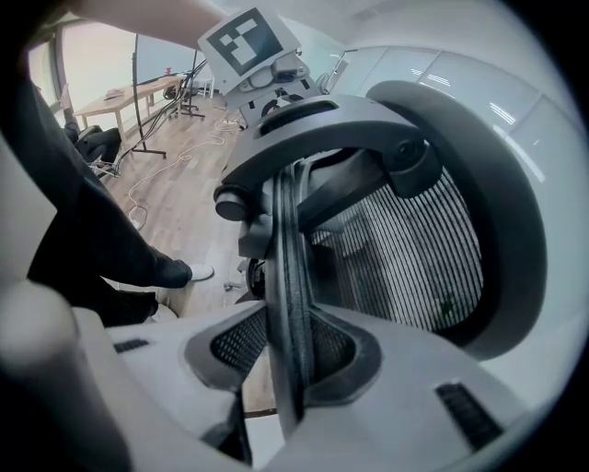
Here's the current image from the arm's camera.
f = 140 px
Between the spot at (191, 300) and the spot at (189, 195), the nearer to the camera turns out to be the spot at (191, 300).
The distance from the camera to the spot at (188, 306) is 756 millimeters.
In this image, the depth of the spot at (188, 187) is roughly 1145 millimeters.
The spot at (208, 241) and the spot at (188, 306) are 521 millimeters apart.
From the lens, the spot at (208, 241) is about 1026 millimeters away.
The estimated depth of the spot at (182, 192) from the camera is 1101 millimeters.
